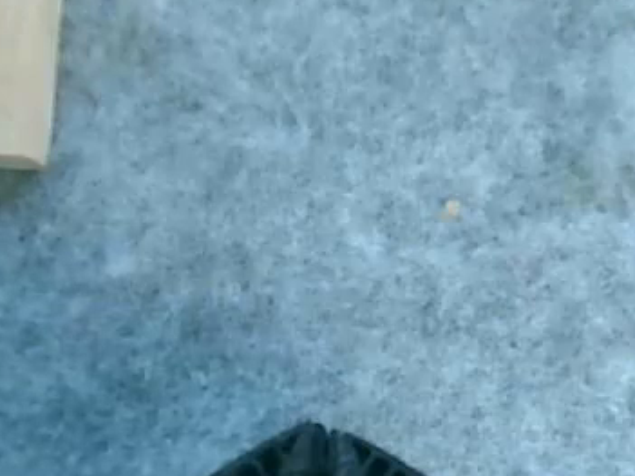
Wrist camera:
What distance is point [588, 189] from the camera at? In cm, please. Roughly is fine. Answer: 14 centimeters
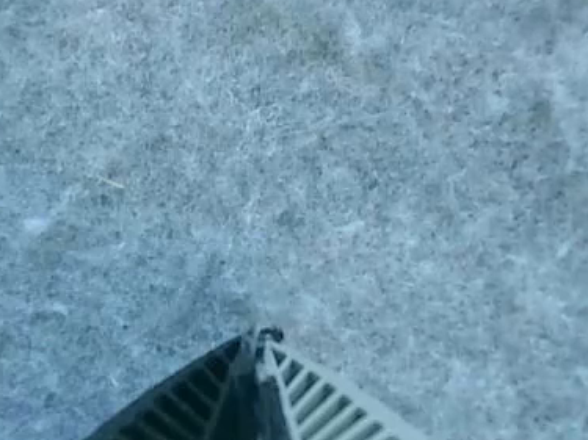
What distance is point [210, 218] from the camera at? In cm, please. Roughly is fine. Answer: 13 centimeters
